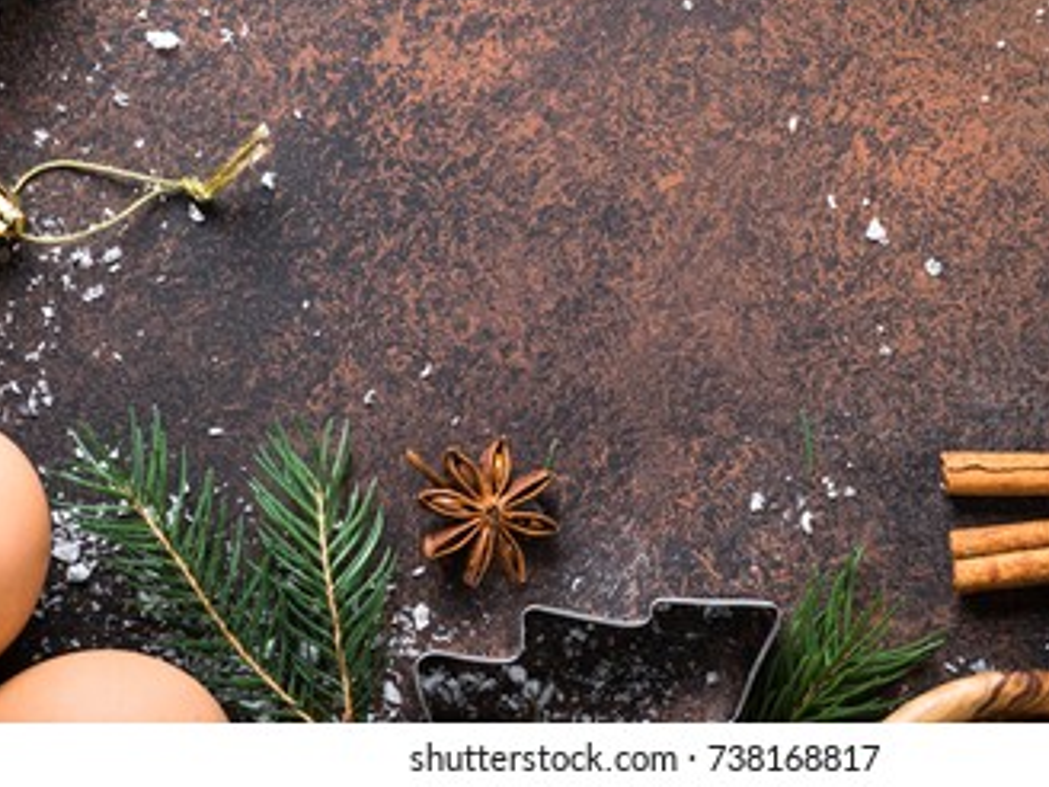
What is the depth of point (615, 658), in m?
0.859
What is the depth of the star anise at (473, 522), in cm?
86.1
